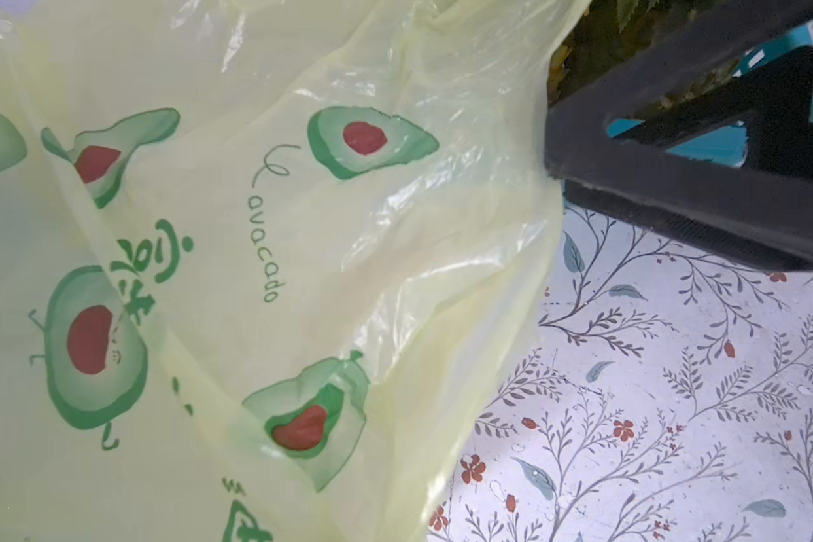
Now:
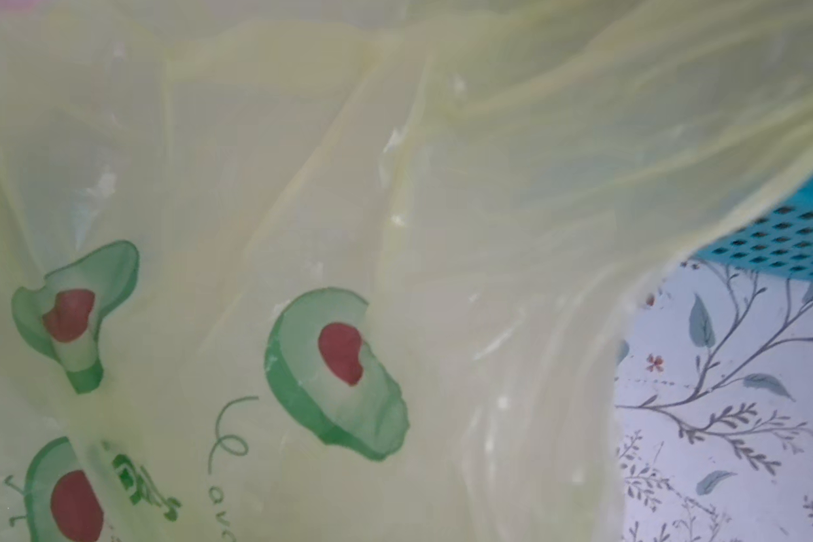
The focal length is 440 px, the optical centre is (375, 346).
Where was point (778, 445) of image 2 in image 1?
[640, 335]
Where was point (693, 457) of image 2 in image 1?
[581, 355]
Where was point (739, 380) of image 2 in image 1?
[606, 292]
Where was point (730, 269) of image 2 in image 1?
[587, 210]
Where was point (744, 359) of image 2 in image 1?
[607, 276]
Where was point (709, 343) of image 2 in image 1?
[581, 268]
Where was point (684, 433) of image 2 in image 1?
[571, 339]
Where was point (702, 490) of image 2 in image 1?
[590, 378]
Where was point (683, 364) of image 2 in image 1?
[563, 287]
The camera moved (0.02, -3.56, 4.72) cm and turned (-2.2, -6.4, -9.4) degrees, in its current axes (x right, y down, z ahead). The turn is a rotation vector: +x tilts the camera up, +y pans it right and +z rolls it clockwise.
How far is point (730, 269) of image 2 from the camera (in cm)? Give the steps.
Same point in image 1: (587, 210)
Lens distortion: small
With the camera's turn undone = (587, 210) rotated by (2.2, 6.4, 9.4) degrees = (677, 225)
Shift in x = 677 - 730 = -53 px
Pixels from centre = 677 - 375 = 302 px
Depth = (focal length * move right - pixels from centre * move ahead) / shift = (440 * 0.02 - 302 * 4.72) / (-53) = (8.8 - 1425.44) / (-53) = -1416.64 / (-53) = 26.7 cm
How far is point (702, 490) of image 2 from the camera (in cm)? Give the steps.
Same point in image 1: (590, 378)
Lens distortion: small, but non-square pixels can throw off triangulation
Estimated depth ≈ 23.0 cm
